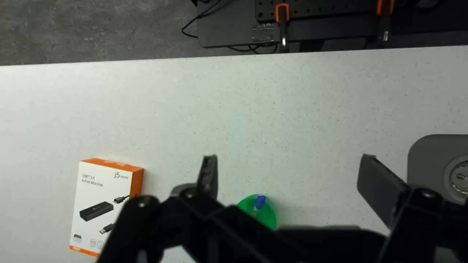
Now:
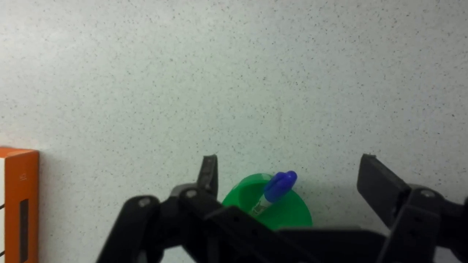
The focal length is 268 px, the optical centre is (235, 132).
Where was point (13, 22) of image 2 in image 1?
[139, 102]
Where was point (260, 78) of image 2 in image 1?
[263, 142]
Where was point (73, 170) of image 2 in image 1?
[160, 181]
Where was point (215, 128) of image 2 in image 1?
[237, 166]
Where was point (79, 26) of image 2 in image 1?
[172, 106]
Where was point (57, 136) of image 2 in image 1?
[154, 162]
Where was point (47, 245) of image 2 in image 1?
hidden
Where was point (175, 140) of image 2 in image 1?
hidden
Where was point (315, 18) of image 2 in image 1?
[294, 114]
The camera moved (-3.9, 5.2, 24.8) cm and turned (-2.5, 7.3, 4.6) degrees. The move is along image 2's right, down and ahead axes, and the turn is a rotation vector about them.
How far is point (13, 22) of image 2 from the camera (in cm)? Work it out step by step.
Match in image 1: (139, 102)
Lens distortion: small
Corrected for the turn = (139, 102) rotated by (2.5, -7.3, -4.6) degrees = (95, 98)
Parallax in x = 95 - 13 = 82 px
Pixels from centre = 95 - 235 = -140 px
Depth = (focal length * move right - pixels from centre * move ahead) / parallax = (268 * (-3.9) - (-140) * 24.8) / 82 = (-1045.2 - (-3472)) / 82 = 2426.8 / 82 = 29.6 cm
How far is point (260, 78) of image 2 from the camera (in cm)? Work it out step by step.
Match in image 1: (263, 142)
Lens distortion: small
Corrected for the turn = (263, 142) rotated by (2.5, -7.3, -4.6) degrees = (229, 129)
Parallax in y = 129 - 78 = 51 px
Pixels from centre = 129 - 132 = -3 px
Depth = (focal length * move down - pixels from centre * move ahead) / parallax = (268 * 5.2 - (-3) * 24.8) / 51 = (1393.6 - (-74.4)) / 51 = 1468 / 51 = 28.8 cm
